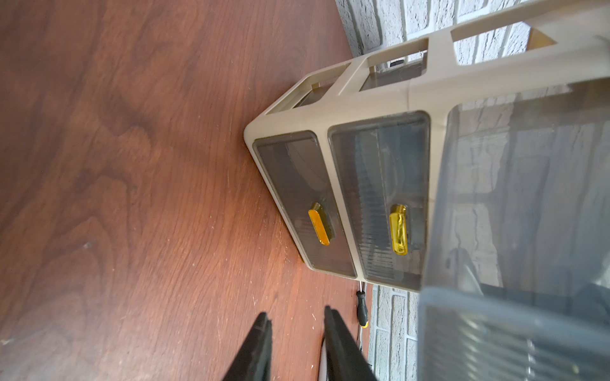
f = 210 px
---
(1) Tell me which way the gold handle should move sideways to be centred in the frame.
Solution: left
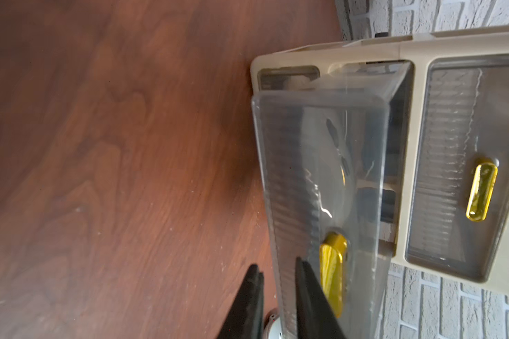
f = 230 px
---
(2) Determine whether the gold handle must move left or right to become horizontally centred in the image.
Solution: left
